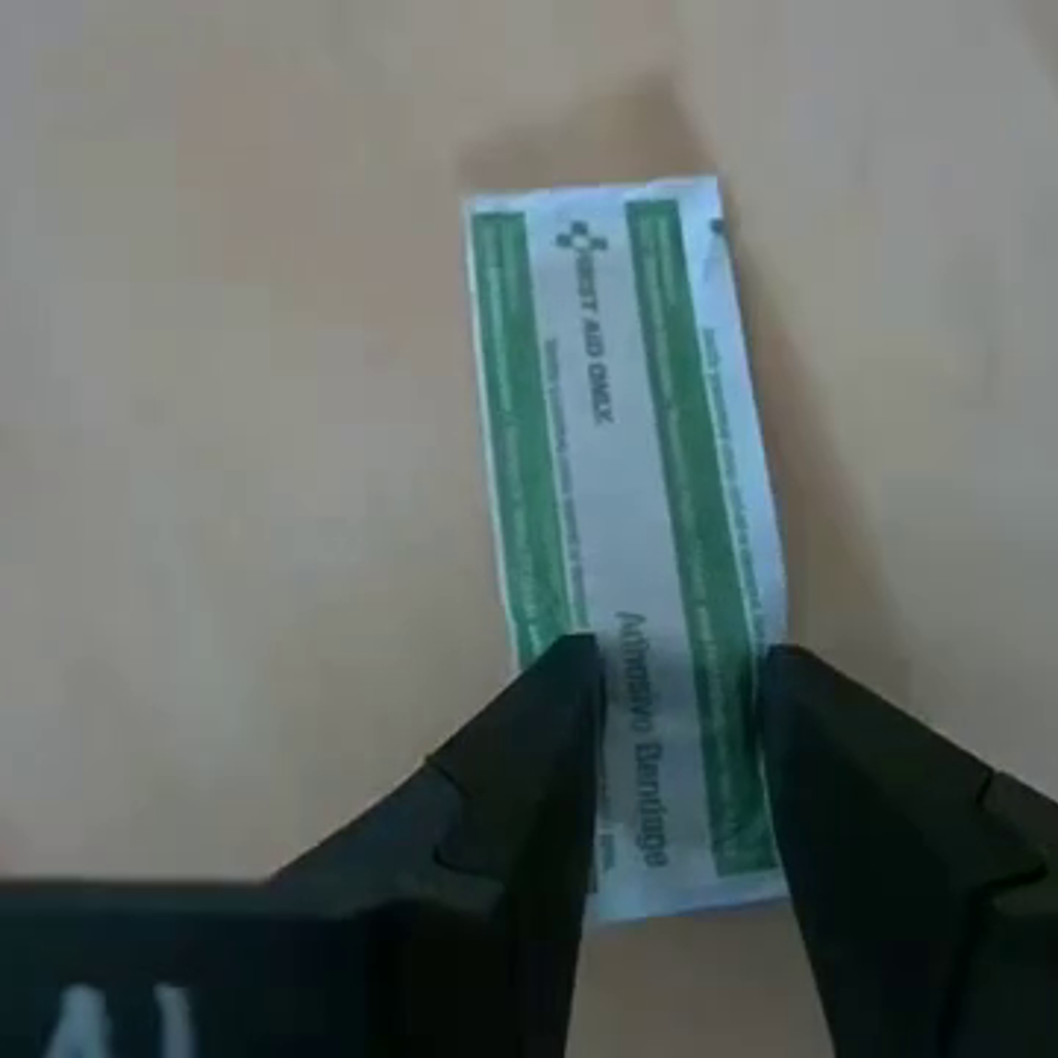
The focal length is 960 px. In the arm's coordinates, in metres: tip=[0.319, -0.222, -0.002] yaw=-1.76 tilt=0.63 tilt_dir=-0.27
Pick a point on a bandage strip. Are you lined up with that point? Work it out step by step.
Bandage strip: at (630, 530)
Spot straight below the gripper: (690, 705)
Offset right in the picture: about -0.007 m
Offset up in the picture: about 0.021 m
Picture right, in the arm's axes = (cos(yaw), sin(yaw)) = (cos(-1.76), sin(-1.76)) = (-0.188, -0.982)
Picture up, in the arm's axes = (-sin(yaw), cos(yaw)) = (0.982, -0.188)
Move = offset right * picture right + offset up * picture up = -0.007 * (-0.188, -0.982) + 0.021 * (0.982, -0.188) = (0.022, 0.003) m
New position = tip + move = (0.319, -0.222) + (0.022, 0.003) = (0.341, -0.219) m
Length of the move = sqrt(0.022^2 + 0.003^2) = 0.022 m
Lined up (within 0.02 m)? 0.022 >= 0.02, so no
